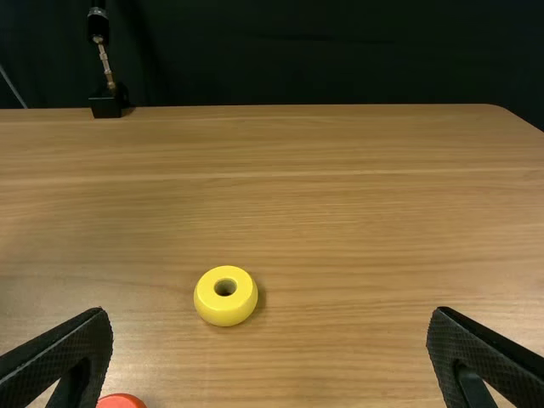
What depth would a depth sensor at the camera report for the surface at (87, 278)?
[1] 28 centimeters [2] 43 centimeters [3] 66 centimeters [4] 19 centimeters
[1]
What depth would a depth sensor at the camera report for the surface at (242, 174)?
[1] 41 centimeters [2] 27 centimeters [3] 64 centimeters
[1]
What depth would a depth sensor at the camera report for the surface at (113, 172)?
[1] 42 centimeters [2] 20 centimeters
[1]
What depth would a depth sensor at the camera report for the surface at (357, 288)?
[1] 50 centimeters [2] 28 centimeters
[2]
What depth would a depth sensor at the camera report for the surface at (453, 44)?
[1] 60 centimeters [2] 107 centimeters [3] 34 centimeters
[1]
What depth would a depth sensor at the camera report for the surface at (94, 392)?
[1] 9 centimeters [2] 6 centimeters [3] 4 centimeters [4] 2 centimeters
[1]
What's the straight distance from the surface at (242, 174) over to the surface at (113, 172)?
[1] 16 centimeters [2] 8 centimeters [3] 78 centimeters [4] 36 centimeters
[1]
